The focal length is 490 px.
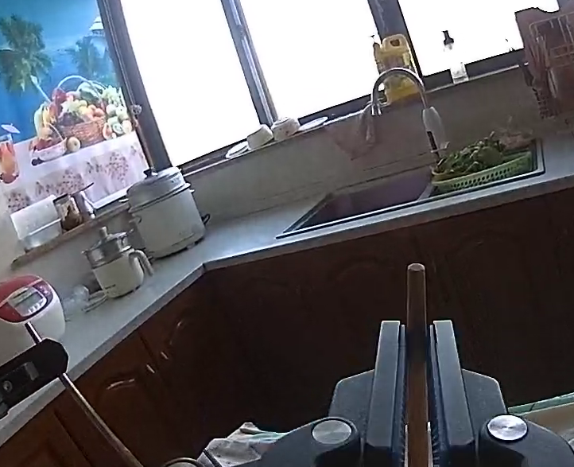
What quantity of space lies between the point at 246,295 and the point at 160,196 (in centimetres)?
58.2

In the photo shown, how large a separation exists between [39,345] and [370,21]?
6.126ft

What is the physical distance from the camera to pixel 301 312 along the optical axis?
1.49 meters

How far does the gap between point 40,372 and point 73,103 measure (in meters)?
2.13

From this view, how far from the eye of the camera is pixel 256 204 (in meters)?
2.10

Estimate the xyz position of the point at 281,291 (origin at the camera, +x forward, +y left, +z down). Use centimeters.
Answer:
(148.8, 1.8, 17.5)

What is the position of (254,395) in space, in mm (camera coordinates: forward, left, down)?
(1659, 131, 563)

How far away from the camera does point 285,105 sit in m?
2.11

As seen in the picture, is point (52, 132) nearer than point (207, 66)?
Yes

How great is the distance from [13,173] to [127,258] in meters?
0.67

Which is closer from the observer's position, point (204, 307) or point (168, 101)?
point (204, 307)

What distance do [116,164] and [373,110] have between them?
4.090 feet

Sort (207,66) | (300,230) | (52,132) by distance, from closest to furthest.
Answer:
1. (300,230)
2. (52,132)
3. (207,66)

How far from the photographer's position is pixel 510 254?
1131mm

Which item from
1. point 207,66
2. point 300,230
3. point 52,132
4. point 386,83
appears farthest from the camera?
point 207,66

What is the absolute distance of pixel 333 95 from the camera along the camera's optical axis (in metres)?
1.98

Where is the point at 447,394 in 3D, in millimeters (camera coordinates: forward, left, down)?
(89, -30, 32)

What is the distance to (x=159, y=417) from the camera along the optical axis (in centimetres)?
129.7

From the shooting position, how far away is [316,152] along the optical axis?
1.88 meters

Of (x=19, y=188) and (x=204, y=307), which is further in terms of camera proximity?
(x=19, y=188)

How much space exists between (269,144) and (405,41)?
68.7cm

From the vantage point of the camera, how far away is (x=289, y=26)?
1968 mm

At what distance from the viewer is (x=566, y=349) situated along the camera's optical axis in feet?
3.78
